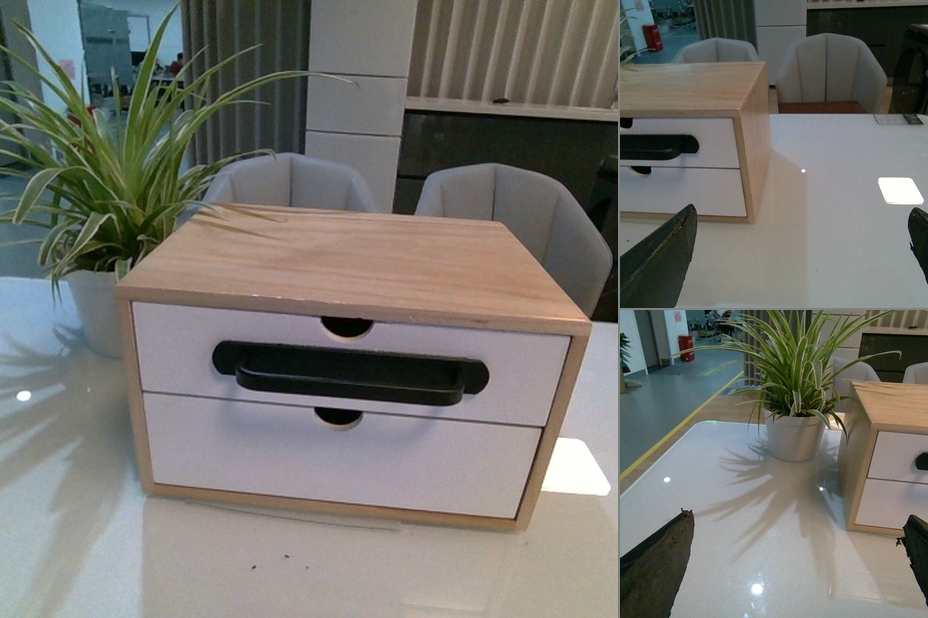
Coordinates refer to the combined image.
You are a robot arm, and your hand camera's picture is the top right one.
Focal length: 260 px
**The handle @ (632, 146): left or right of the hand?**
Left, no doubt.

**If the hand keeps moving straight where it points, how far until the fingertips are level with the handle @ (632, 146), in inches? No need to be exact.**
Approx. 9in.

